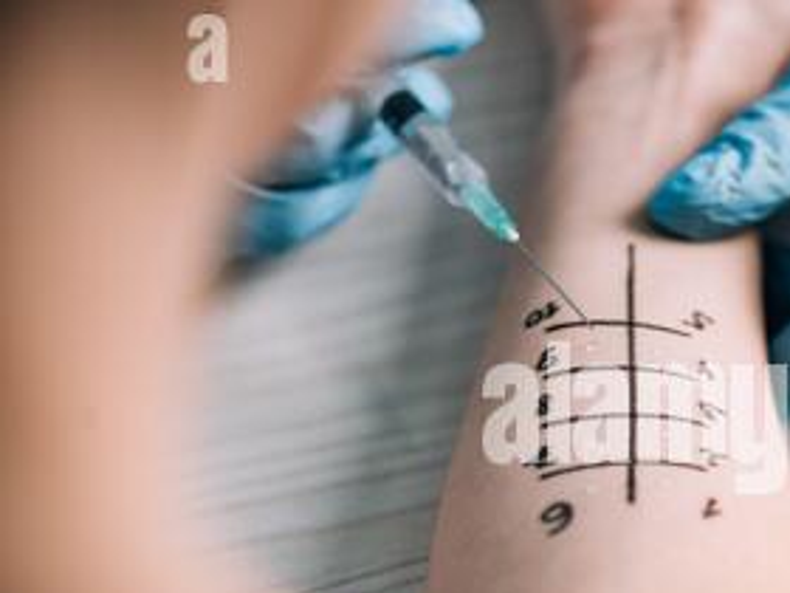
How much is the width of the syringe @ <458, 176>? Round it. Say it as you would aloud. One centimetre.
